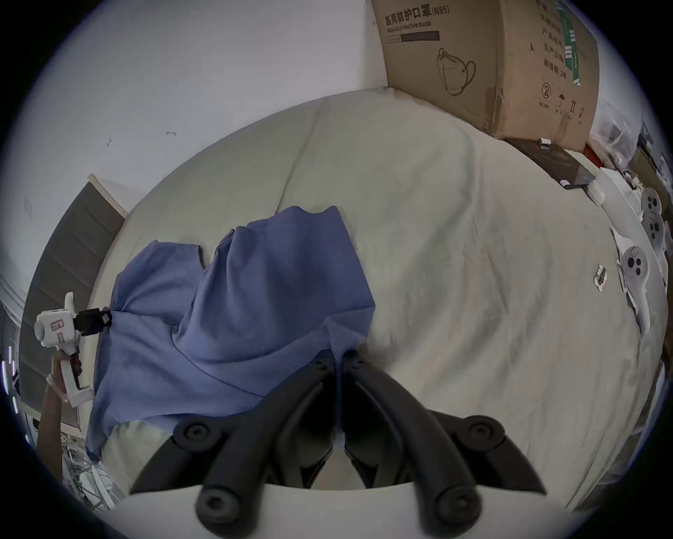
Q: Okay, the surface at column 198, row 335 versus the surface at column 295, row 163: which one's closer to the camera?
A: The surface at column 198, row 335.
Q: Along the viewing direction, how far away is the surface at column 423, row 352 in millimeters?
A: 120 mm.
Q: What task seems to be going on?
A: handling fabric, perhaps folding or spreading it
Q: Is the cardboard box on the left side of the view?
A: No, it's at the upper right
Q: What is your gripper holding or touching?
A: a piece of blue fabric
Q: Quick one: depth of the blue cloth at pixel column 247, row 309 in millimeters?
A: 152 mm.
